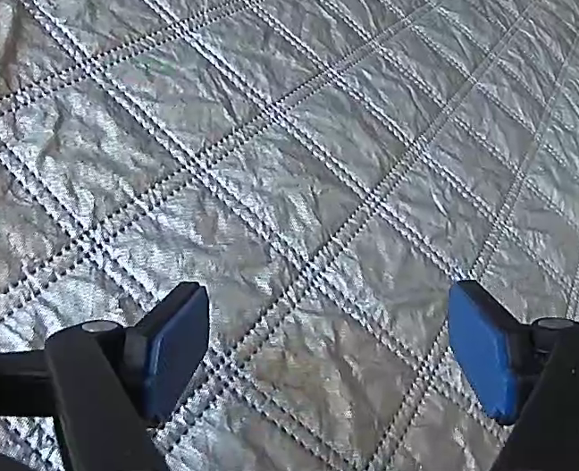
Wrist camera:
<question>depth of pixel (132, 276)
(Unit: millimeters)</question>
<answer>Approximately 180 mm</answer>
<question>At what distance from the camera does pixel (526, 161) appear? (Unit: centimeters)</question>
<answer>Approximately 33.7 cm</answer>
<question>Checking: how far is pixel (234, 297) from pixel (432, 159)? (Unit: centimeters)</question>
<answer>Approximately 13.6 cm</answer>
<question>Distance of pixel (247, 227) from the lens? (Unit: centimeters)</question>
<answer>Approximately 21.1 cm</answer>
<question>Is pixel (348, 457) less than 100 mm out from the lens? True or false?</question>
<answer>False</answer>
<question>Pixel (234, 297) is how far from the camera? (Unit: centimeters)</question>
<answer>Approximately 19.2 cm</answer>
